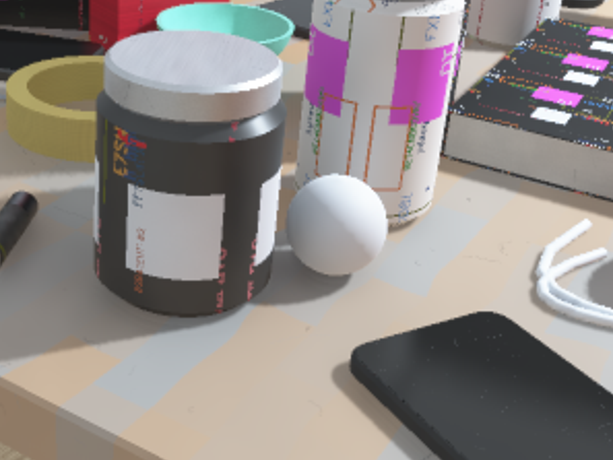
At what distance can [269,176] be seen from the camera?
39.8cm

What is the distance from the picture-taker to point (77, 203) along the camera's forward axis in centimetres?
48.7

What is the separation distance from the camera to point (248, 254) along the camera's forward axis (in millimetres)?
406

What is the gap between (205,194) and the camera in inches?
15.02

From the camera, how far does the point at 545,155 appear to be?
21.87 inches

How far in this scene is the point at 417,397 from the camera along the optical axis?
0.37m

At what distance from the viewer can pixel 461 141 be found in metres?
0.57

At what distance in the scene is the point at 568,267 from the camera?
1.563 ft
